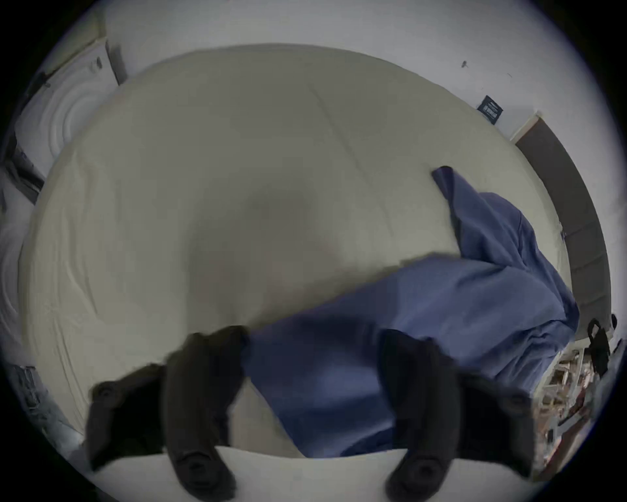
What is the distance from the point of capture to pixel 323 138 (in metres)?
0.16

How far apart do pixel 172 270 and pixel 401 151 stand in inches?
9.66

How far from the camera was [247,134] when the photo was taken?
0.15m

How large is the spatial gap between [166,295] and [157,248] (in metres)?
0.04

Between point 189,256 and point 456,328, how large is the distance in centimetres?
23.2

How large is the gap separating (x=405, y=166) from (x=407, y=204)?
0.05 meters

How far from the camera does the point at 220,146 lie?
0.461ft

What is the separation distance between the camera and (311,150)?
152mm

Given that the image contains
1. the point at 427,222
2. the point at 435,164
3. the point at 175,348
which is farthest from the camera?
the point at 435,164

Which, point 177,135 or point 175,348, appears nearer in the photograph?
point 175,348

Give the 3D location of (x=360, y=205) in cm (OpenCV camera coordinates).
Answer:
(3.6, -3.7, 14.0)

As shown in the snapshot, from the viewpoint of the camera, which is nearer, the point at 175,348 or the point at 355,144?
the point at 175,348

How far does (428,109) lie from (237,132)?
37.7 cm

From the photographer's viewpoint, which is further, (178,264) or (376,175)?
(376,175)

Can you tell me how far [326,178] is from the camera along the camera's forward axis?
0.471 ft

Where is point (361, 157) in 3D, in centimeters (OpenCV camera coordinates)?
(4.6, -9.1, 16.0)

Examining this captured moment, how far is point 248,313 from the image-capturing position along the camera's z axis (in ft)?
0.34

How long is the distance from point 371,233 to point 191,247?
130 mm

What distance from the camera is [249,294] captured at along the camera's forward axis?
10.8 centimetres

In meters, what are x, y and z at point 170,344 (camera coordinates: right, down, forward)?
(-0.094, 0.061, 0.088)

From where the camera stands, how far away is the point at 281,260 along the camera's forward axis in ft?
0.38

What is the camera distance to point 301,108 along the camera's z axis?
177 millimetres

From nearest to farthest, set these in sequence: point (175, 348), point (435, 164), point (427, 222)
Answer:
point (175, 348) → point (427, 222) → point (435, 164)
